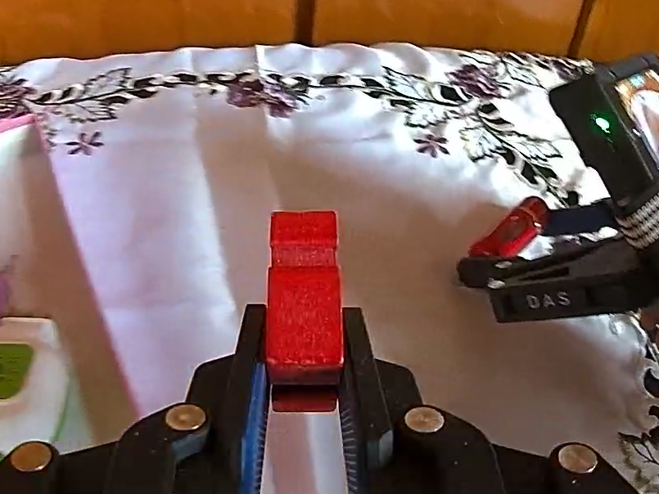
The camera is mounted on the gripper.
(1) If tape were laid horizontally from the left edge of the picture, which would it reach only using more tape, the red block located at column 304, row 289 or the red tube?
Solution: the red tube
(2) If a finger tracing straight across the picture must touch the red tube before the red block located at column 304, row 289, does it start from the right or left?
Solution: right
